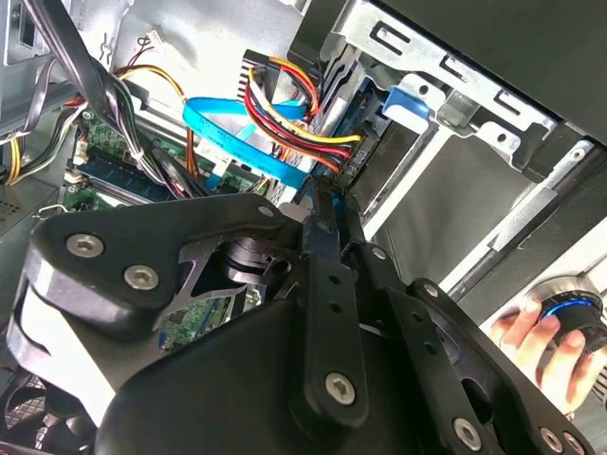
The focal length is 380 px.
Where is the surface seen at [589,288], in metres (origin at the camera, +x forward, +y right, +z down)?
(0.371, 0.287, 0.063)

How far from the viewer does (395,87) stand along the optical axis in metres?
0.13

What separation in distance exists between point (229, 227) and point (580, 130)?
0.386 feet

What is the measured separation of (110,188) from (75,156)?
33 millimetres

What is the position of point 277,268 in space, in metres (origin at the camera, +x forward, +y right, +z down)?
(0.112, -0.007, 0.013)

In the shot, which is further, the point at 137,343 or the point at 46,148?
the point at 46,148

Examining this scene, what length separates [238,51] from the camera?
0.27m

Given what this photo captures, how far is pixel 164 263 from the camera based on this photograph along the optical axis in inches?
2.96

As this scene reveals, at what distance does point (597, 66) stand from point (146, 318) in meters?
0.14

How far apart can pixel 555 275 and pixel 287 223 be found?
37.0 centimetres

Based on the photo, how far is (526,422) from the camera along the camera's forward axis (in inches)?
3.12

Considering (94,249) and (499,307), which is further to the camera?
(499,307)

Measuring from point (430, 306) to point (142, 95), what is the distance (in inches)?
10.56

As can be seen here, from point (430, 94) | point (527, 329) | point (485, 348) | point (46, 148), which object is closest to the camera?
point (485, 348)

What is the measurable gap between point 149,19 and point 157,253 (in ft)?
0.82

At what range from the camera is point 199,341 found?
68mm

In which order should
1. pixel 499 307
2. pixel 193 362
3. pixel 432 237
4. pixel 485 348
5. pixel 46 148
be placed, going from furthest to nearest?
pixel 46 148 → pixel 432 237 → pixel 499 307 → pixel 485 348 → pixel 193 362

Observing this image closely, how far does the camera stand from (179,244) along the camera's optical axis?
0.08 meters

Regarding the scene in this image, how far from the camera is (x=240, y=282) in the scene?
10.7 cm

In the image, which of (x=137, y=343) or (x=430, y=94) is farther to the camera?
(x=430, y=94)

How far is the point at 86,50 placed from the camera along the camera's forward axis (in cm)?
16.2

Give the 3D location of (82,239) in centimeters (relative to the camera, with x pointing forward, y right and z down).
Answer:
(7.0, -4.1, 0.3)

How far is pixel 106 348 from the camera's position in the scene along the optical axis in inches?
2.53
